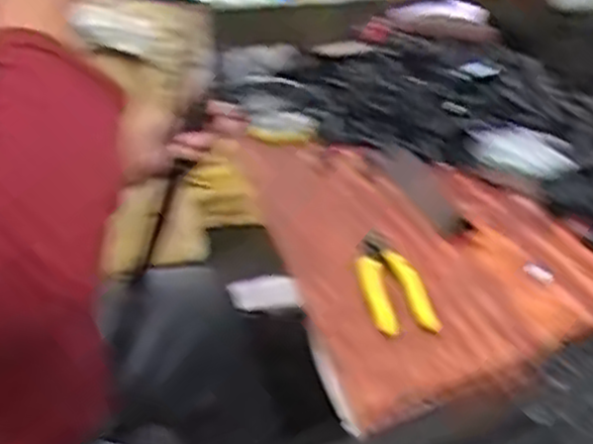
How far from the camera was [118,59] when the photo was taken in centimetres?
187.0

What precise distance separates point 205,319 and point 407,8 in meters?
0.61

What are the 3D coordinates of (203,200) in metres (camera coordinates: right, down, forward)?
(-0.247, -0.058, 2.155)

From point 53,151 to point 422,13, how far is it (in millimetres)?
910

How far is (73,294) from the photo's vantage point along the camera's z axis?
2.146 ft

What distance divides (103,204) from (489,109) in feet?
2.04

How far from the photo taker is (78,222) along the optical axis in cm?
60.8

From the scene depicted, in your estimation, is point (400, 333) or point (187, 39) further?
point (187, 39)

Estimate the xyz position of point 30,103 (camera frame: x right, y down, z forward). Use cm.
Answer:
(-16.8, -7.5, 51.8)

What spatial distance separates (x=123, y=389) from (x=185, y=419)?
16.4 cm

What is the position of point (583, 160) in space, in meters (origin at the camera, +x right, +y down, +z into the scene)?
(0.356, -0.076, 0.990)

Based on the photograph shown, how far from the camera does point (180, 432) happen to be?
1071 mm

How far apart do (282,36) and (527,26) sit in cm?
43.3

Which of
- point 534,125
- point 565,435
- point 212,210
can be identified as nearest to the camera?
point 565,435

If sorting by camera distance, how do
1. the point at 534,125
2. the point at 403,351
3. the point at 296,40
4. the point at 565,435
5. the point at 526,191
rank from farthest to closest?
the point at 296,40
the point at 534,125
the point at 526,191
the point at 403,351
the point at 565,435

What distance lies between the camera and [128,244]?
3.054 ft

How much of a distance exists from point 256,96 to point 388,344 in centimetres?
64.8

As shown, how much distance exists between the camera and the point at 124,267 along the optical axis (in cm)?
94.5

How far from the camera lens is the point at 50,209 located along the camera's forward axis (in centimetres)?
57.7

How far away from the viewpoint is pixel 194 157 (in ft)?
3.01

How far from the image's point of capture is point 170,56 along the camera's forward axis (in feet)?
7.18

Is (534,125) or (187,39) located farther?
(187,39)

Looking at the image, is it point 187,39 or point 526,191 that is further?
point 187,39
